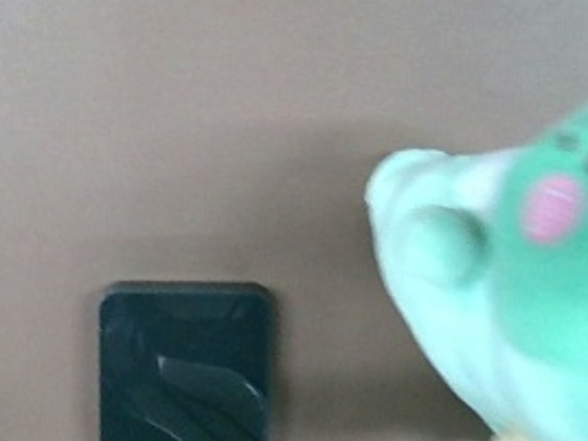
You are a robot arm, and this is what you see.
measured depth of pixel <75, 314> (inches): 14.0
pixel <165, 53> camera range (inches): 13.6
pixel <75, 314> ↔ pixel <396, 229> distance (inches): 5.8
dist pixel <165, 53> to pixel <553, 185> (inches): 7.1
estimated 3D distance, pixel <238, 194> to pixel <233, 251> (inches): 1.0
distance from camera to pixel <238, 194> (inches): 14.1
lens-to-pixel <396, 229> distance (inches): 11.6
